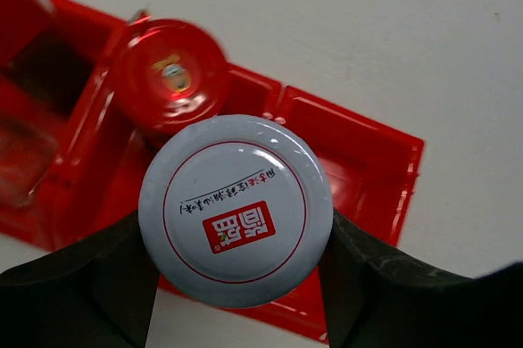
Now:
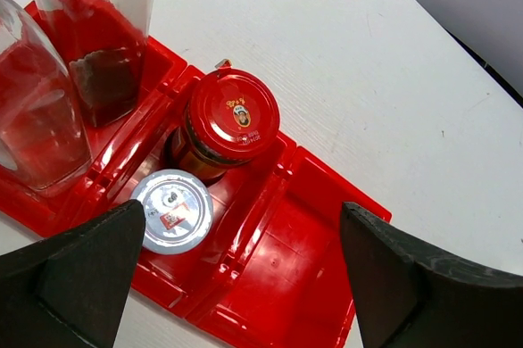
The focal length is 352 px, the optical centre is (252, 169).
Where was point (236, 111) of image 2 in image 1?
[166, 73]
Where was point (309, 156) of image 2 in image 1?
[302, 95]
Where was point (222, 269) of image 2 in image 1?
hidden
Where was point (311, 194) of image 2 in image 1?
[322, 139]
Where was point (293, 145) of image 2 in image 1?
[278, 87]
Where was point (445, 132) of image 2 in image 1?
[502, 13]
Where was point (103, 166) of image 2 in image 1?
[61, 167]
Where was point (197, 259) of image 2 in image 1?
hidden
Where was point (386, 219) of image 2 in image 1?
[416, 151]
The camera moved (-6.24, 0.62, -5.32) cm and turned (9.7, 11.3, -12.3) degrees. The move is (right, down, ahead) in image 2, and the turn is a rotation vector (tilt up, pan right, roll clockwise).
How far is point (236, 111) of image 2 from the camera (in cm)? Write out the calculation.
Same point in image 1: (166, 73)
Lens distortion: small
Without the rotation = (166, 73) rotated by (-9.7, -11.3, 12.3) degrees = (110, 107)
Shift in x = 110 - 236 = -126 px
Pixels from centre = 110 - 252 = -142 px
Depth = (focal length * move right - pixels from centre * move ahead) / shift = (352 * (-6.24) - (-142) * (-5.32)) / (-126) = (-2196.48 - 755.44) / (-126) = -2951.92 / (-126) = 23.4 cm
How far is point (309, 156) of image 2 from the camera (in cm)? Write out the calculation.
Same point in image 1: (302, 95)
Lens distortion: small
Without the rotation = (302, 95) rotated by (-9.7, -11.3, 12.3) degrees = (240, 160)
Shift in x = 240 - 309 = -69 px
Pixels from centre = 240 - 252 = -12 px
Depth = (focal length * move right - pixels from centre * move ahead) / shift = (352 * (-6.24) - (-12) * (-5.32)) / (-69) = (-2196.48 - 63.84) / (-69) = -2260.32 / (-69) = 32.8 cm
